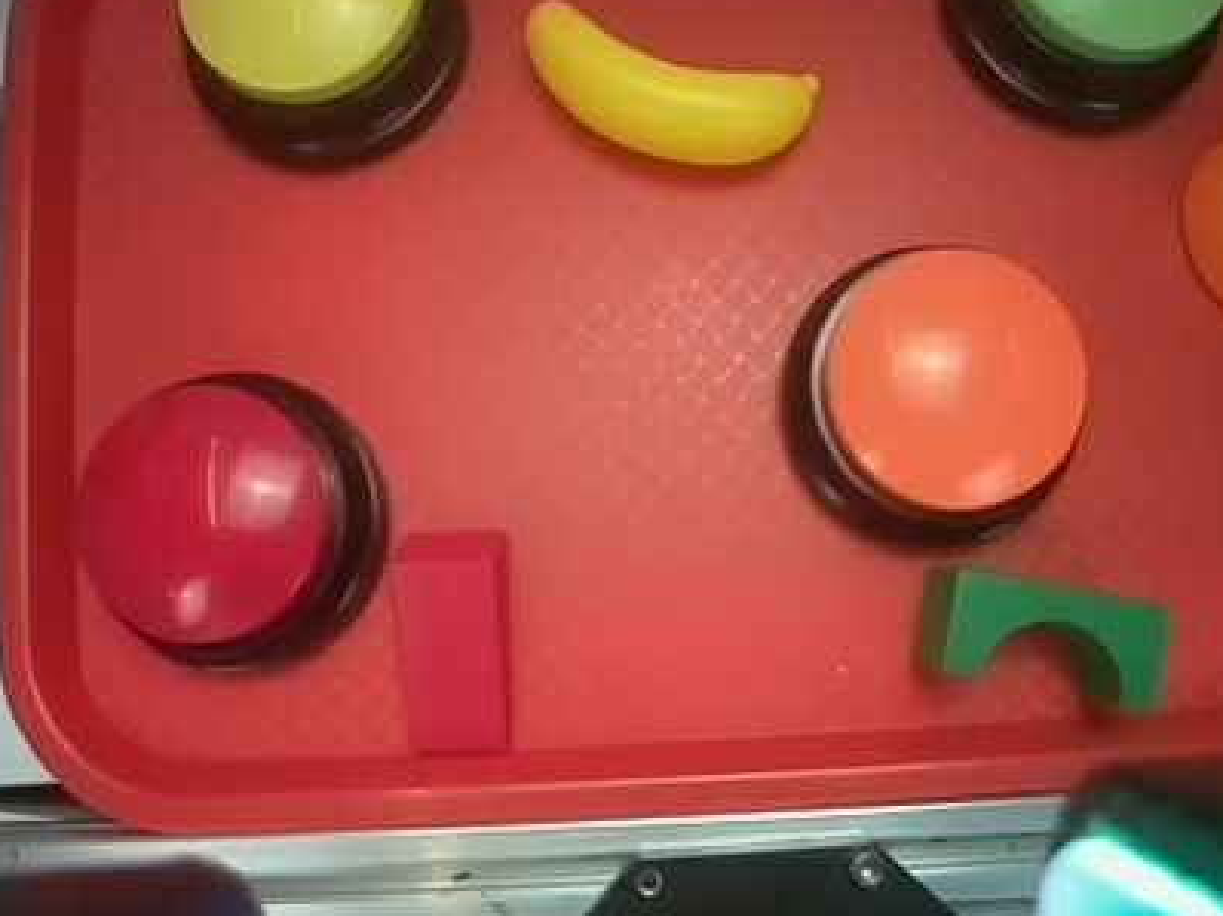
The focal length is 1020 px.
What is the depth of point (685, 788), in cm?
28.2
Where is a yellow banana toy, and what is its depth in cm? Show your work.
Pixel: (666, 96)
Edge pixels: (531, 57), (799, 135)
Size in the image = sqrt((799 - 531)^2 + (135 - 57)^2) = 279 px
Real size: about 8.5 cm
Distance from the camera = focal length * real size / size in the image = 1020 * 8.5 / 279 = 31.1 cm
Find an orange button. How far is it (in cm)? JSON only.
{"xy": [951, 378], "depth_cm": 26.8}
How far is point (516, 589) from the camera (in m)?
0.300
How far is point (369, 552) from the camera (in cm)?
29.0
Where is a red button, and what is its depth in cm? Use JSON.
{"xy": [203, 513], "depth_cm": 26.3}
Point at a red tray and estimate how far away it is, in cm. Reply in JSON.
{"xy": [697, 733], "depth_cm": 29.8}
